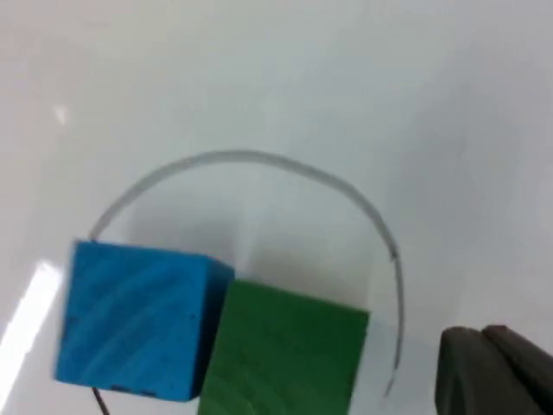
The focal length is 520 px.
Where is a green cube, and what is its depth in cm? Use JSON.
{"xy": [285, 354], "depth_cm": 17.2}
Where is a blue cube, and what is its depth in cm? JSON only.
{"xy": [134, 321], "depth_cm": 17.7}
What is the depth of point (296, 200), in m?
0.23
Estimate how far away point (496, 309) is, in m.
0.21
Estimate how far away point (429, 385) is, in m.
0.21
